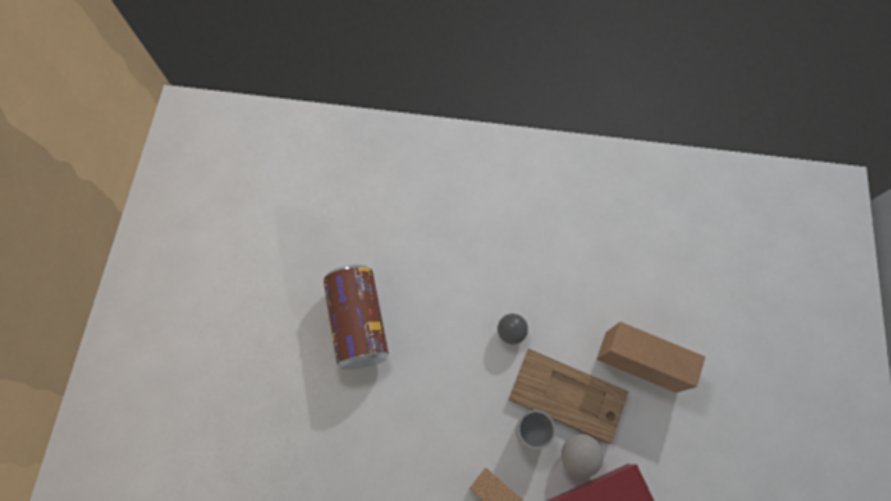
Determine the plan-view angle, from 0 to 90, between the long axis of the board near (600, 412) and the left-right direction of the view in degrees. ~24 deg
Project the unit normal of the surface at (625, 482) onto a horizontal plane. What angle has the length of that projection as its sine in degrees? ~0 deg
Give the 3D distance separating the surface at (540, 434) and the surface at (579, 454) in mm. ~61 mm
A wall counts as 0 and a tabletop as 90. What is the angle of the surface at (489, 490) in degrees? ~90 deg
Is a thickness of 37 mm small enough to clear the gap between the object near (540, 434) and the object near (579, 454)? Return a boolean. false
